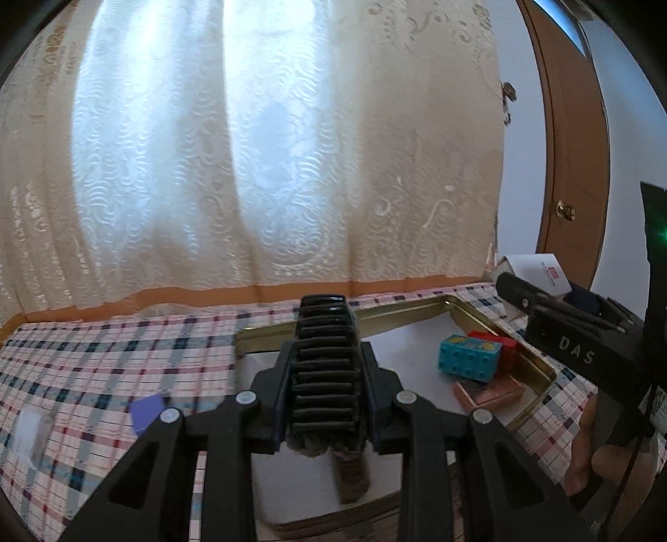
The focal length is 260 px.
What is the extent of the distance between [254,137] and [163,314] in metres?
0.302

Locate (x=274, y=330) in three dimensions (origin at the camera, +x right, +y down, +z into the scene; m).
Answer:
(-0.055, 0.048, 0.265)

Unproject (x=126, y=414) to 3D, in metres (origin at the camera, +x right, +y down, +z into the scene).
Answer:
(-0.209, 0.135, 0.180)

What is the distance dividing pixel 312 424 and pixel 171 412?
0.157 feet

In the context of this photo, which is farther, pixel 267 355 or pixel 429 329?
pixel 429 329

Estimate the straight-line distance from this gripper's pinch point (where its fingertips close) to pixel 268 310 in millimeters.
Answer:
264

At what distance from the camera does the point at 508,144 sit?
0.419 m

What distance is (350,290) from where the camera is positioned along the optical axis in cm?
42.7

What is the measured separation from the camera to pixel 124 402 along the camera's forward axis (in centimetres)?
19.3

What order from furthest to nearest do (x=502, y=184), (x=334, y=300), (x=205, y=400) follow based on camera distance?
(x=502, y=184) → (x=205, y=400) → (x=334, y=300)

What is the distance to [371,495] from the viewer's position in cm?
13.3

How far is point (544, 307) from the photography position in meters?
0.091

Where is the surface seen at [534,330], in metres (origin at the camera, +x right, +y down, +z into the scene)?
(0.103, 0.022, 0.094)

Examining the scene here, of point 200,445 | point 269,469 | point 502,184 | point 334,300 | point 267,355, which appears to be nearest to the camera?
point 200,445

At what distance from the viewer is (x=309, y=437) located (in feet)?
0.262

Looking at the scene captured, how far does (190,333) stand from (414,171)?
40.4cm

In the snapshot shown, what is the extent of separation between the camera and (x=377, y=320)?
309 millimetres

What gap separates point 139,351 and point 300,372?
1.011ft

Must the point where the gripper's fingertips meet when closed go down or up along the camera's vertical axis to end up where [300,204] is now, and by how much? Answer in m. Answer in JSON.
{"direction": "up", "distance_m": 0.144}

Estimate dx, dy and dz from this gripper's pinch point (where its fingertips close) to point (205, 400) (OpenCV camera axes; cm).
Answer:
(-12.4, 8.2, 9.1)

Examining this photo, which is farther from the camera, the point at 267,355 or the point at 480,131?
the point at 480,131

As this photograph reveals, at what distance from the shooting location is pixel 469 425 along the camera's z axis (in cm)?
6.1

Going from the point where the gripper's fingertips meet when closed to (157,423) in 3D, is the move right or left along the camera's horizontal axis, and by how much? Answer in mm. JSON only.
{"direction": "left", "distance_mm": 52}

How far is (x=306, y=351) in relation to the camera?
0.100m

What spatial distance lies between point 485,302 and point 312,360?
439 millimetres

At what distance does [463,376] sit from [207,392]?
0.911 feet

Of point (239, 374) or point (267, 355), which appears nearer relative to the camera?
point (239, 374)
